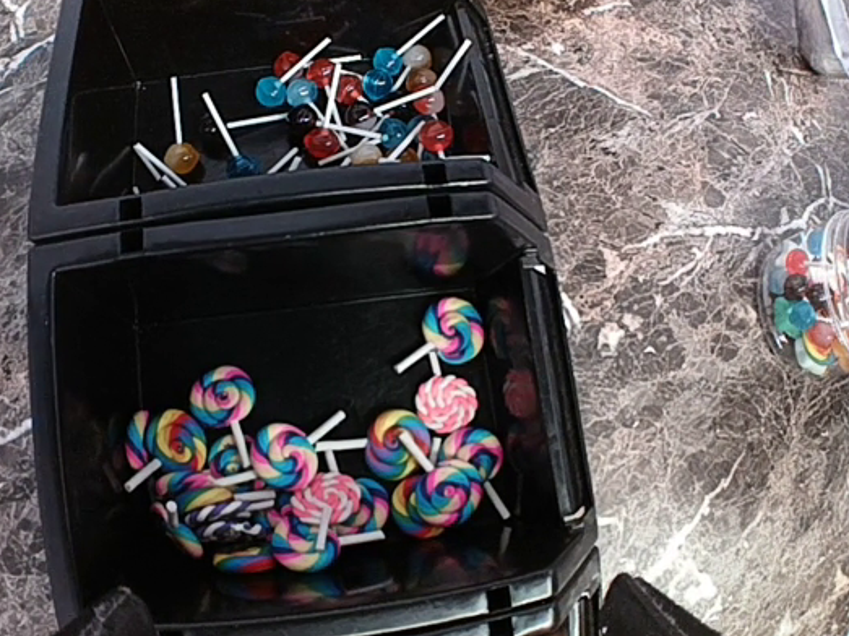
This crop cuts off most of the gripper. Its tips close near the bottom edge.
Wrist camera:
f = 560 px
Prompt: Where does the jar lie vertically with respect to the gripper's line of approach, according to the wrist camera (cm)? Round it. Use signs: + is down.
Response: -2

Prompt: What lateral offset do the fingertips have to make up to be aligned with the jar (cm)? Round it. Positive means right.
Response: 23

Prompt: After going 6.5 cm forward, am I still short of the jar?
Response: Yes

